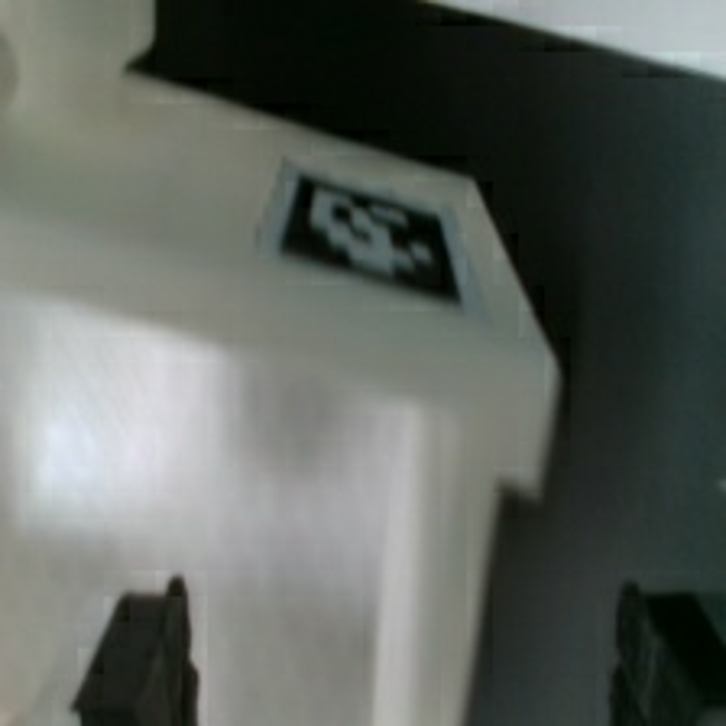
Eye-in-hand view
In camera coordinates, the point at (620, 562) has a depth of 103 mm.
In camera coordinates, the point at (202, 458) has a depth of 98 mm.
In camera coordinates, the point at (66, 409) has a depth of 96 mm.
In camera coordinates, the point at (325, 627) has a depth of 106 mm.
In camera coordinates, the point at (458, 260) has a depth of 62 mm.
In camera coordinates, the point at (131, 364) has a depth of 93 mm.
